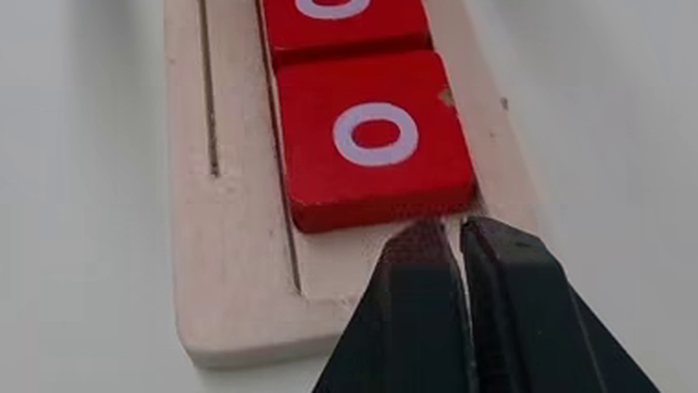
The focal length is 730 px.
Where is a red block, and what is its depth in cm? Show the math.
Location: (373, 138)
Opposite edges: (284, 152), (460, 125)
Apparent size = sqrt((460 - 284)^2 + (152 - 125)^2) = 178 px
Physical size: about 3.1 cm
Depth = focal length * physical size / apparent size = 730 * 3.1 / 178 = 12.7 cm
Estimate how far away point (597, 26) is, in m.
0.162
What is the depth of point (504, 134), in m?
0.138
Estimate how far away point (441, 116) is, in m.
0.127
